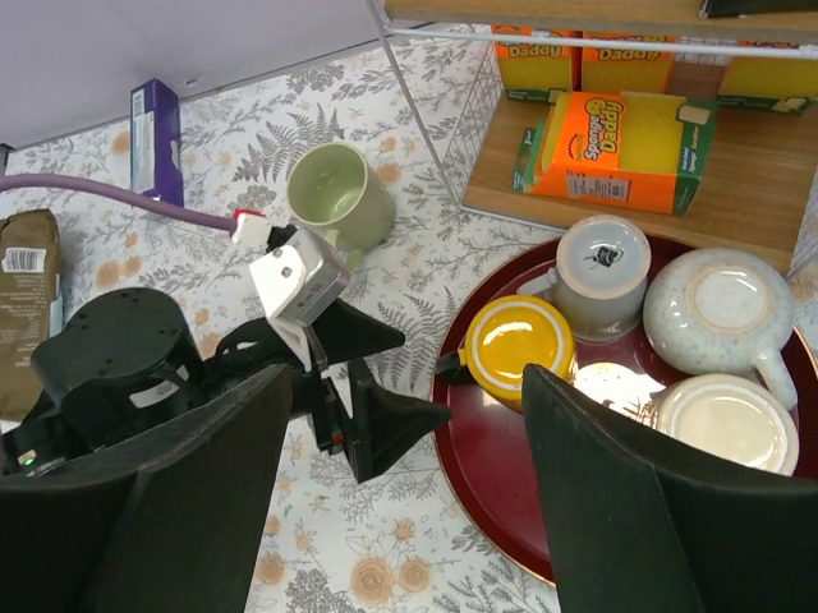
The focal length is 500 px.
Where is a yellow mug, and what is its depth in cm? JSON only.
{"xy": [518, 331], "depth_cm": 38.3}
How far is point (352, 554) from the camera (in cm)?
46.7
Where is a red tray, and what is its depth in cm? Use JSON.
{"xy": [483, 443], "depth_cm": 45.3}
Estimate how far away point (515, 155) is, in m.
0.504
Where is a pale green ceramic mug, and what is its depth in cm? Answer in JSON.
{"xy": [336, 194], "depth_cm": 53.9}
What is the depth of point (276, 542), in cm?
49.3
